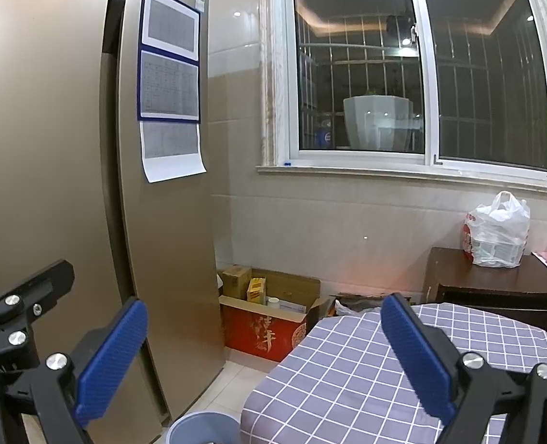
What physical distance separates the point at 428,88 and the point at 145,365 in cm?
162.8

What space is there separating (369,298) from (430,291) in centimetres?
31.1

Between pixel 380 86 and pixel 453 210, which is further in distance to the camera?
pixel 380 86

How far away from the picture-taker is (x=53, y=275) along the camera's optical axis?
0.122 meters

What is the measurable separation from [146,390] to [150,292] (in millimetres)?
366

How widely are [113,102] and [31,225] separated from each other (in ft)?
1.314

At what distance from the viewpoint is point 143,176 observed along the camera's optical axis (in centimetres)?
79.5

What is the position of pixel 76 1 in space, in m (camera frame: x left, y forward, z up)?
(0.482, 0.457, 0.548)

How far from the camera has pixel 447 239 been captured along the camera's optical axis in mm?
1154

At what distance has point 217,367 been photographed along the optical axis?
50.40 inches

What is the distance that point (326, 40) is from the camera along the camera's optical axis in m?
1.324

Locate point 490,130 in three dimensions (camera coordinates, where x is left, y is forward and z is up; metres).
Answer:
(-1.017, 1.066, 0.416)

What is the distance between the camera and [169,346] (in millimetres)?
951

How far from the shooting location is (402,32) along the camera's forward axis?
45.21 inches

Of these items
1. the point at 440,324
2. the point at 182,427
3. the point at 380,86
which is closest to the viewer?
the point at 440,324

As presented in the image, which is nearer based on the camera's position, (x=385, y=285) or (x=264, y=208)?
(x=385, y=285)

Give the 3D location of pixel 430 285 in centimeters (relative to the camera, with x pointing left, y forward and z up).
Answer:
(-59.7, 100.3, -24.3)

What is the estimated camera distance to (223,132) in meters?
1.505

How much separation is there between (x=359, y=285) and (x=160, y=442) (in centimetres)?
113.8

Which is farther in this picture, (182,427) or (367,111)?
(367,111)

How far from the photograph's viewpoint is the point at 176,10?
792mm

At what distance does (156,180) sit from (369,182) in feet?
2.901

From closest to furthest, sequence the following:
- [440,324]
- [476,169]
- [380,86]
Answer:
[440,324]
[476,169]
[380,86]
